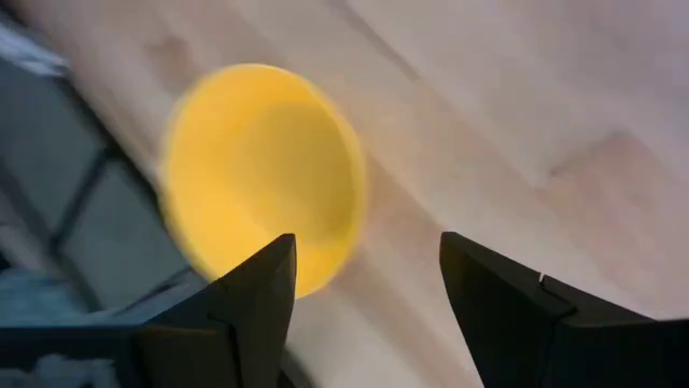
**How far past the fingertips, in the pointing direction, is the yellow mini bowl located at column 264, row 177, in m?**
0.119 metres.

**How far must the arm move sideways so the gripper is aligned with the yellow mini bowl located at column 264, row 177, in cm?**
Roughly 6.2 centimetres left.

